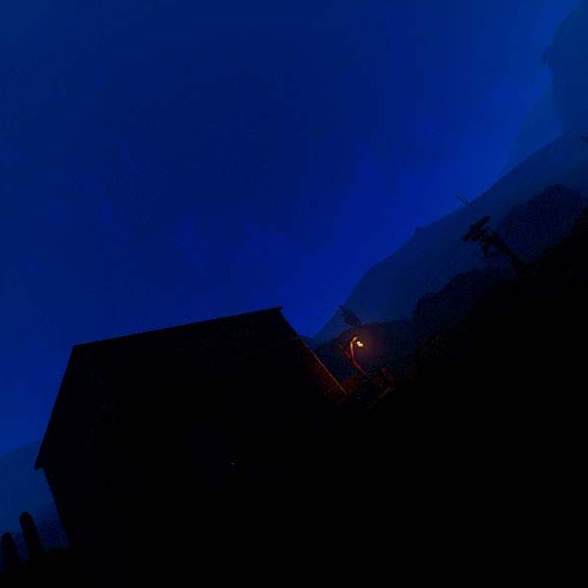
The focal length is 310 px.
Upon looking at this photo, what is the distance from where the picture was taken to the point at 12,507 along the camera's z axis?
2601 inches

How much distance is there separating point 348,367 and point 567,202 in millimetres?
30846

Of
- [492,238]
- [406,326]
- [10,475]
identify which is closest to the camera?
[492,238]

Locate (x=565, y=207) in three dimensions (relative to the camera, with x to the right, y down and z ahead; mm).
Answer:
(30089, -9533, 34141)

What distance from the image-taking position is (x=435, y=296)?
3113 centimetres

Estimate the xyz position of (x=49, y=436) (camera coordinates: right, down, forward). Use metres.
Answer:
(-9.89, 5.77, 12.73)

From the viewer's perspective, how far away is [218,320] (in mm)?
14556

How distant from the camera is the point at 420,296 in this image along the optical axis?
210 feet

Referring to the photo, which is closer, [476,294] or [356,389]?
[356,389]

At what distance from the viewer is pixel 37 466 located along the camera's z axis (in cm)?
1383

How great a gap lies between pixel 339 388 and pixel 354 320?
27.1 m

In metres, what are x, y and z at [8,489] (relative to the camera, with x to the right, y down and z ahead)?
(-67.20, 45.92, 74.34)

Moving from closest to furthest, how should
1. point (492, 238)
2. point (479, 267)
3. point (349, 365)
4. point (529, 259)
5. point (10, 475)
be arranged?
1. point (492, 238)
2. point (529, 259)
3. point (349, 365)
4. point (479, 267)
5. point (10, 475)

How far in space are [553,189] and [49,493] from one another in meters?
112

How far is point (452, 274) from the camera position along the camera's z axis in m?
58.9

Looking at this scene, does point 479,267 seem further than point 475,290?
Yes

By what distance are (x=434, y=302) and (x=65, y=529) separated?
30400 mm

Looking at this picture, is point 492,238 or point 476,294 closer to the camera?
point 492,238

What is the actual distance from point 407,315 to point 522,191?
3208 cm

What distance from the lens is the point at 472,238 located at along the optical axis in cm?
1584

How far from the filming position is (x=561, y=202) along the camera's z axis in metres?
35.0

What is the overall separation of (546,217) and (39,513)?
87.0 metres

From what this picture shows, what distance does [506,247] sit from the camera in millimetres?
17808
